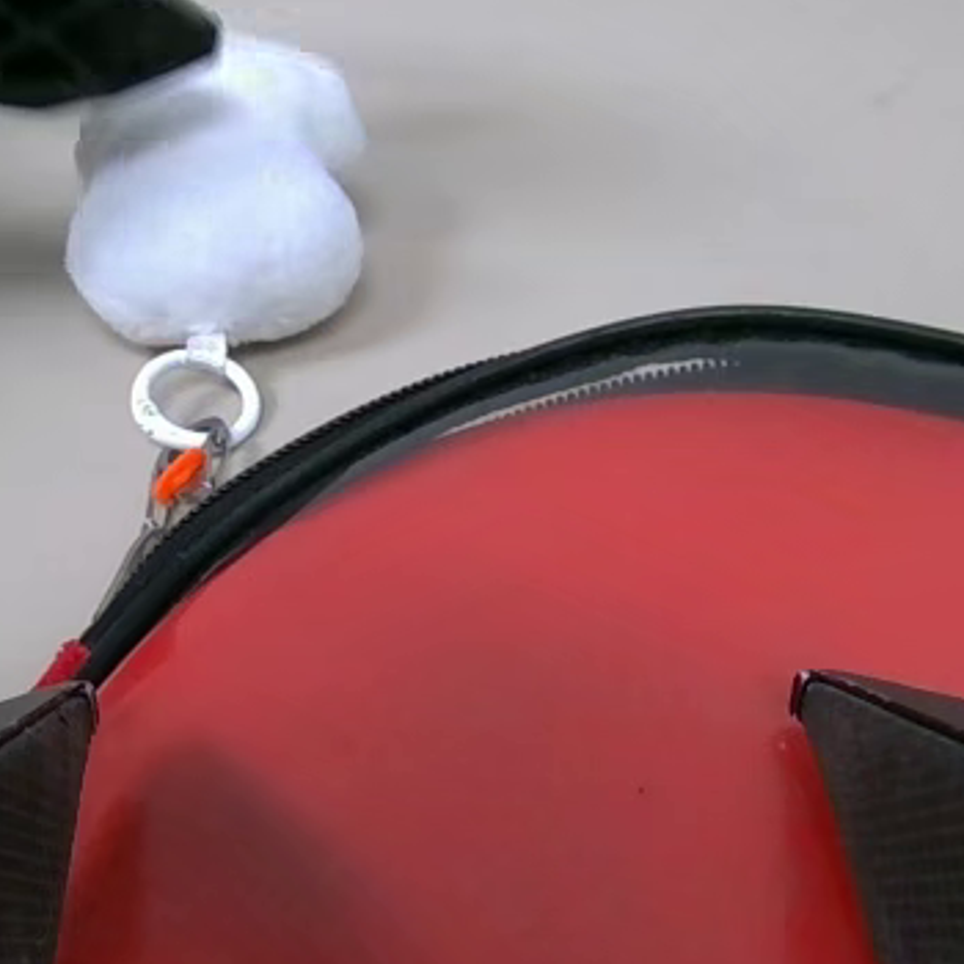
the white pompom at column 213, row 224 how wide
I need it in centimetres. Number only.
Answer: 4.4
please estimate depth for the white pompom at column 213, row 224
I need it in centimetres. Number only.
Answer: 17.9
